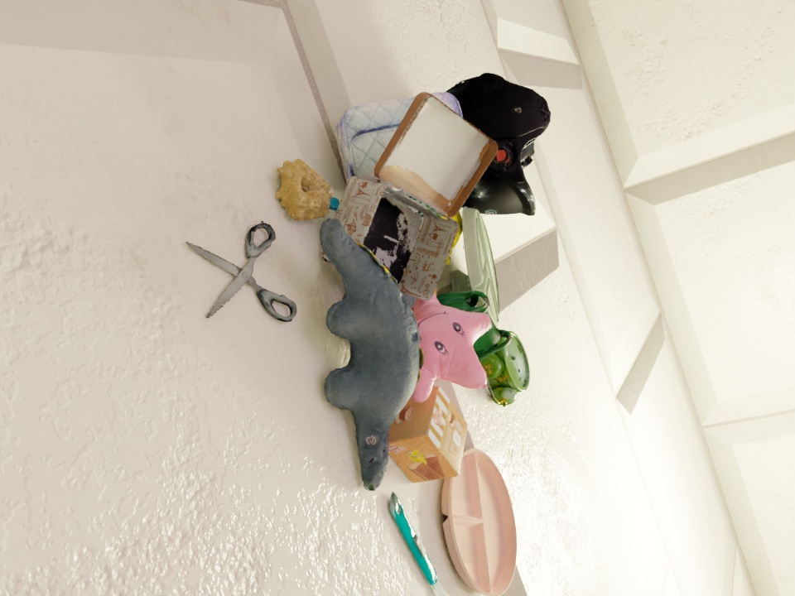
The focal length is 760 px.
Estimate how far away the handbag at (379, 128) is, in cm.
114.9
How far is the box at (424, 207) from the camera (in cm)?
107.5
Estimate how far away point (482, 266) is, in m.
1.339
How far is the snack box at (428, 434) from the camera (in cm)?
108.8
